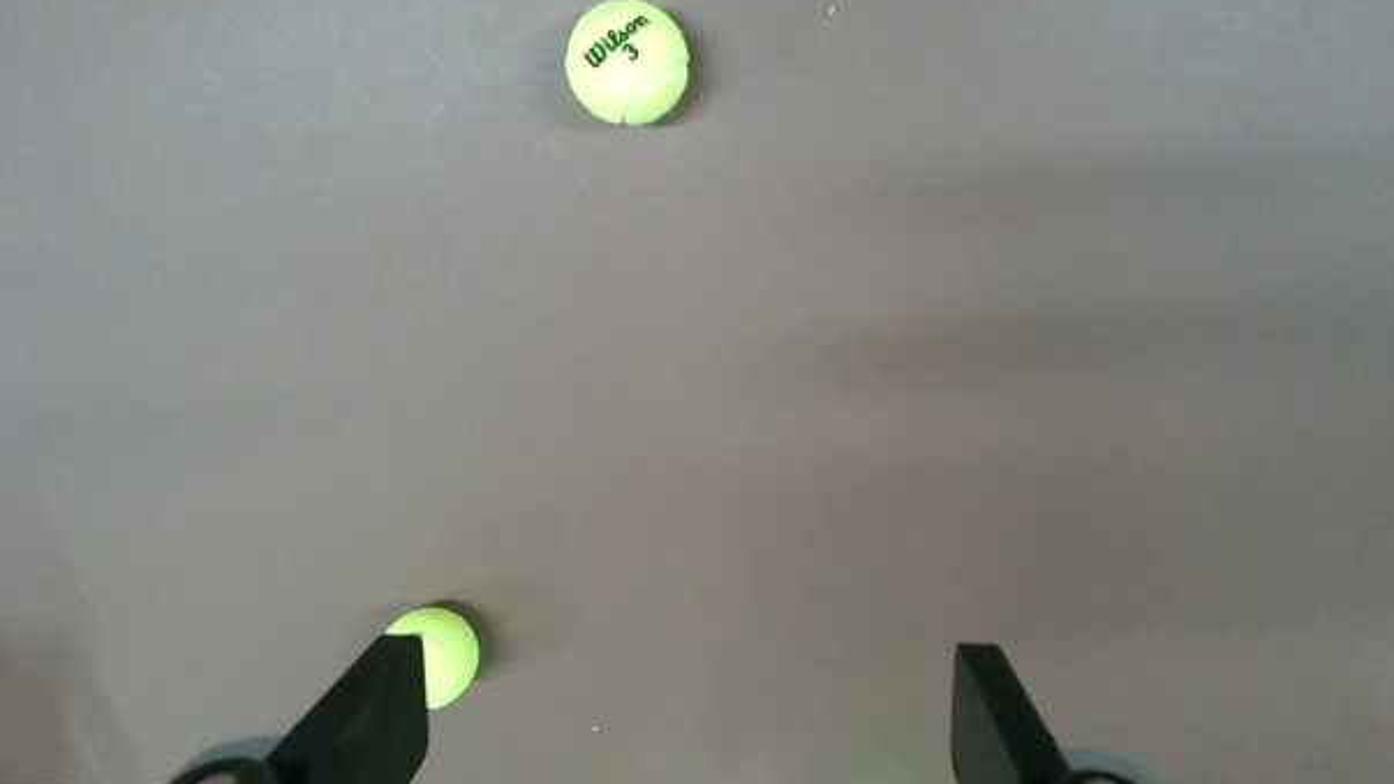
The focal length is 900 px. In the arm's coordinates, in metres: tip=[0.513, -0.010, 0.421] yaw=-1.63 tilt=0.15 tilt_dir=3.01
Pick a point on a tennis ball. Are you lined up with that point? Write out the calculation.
Tennis ball: pixel (629, 49)
Where the gripper would land: (737, 294)
Error right in the image ≈ -0.054 m
Error up in the image ≈ 0.146 m
Image right, in the arm's axes = (cos(yaw), sin(yaw)) = (cos(-1.63), sin(-1.63)) = (-0.059, -0.998)
Image up, in the arm's axes = (-sin(yaw), cos(yaw)) = (0.998, -0.059)
Move = error right · image right + error up · image up = -0.054 · (-0.059, -0.998) + 0.146 · (0.998, -0.059) = (0.149, 0.045) m
New position = tip + move = (0.513, -0.010) + (0.149, 0.045) = (0.662, 0.035) m
Distance to move = √(0.149² + 0.045²) = 0.156 m
Lined up (within 0.02 m)? 0.156 ≥ 0.02, so no
